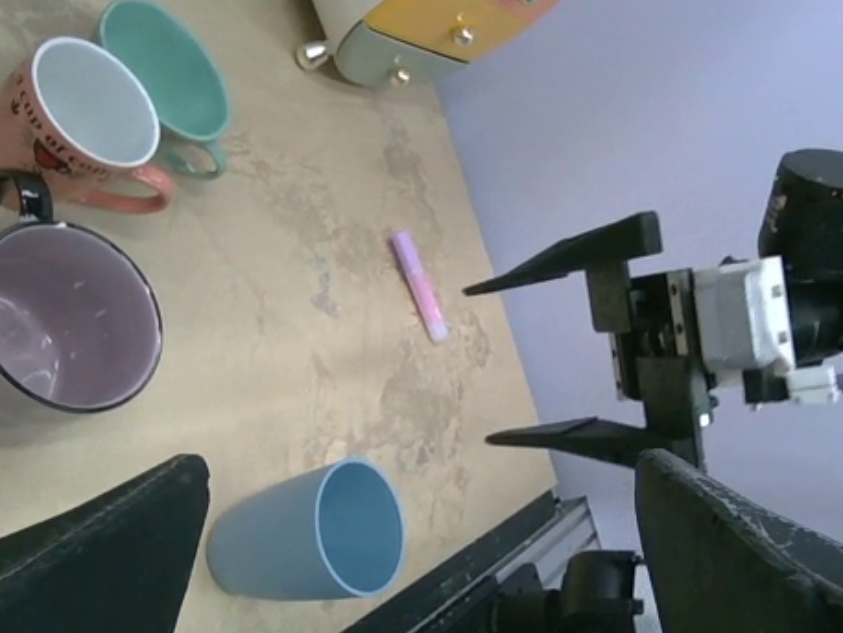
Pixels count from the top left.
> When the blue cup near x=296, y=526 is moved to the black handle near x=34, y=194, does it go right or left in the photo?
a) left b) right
a)
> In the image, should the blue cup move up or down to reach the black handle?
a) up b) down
a)
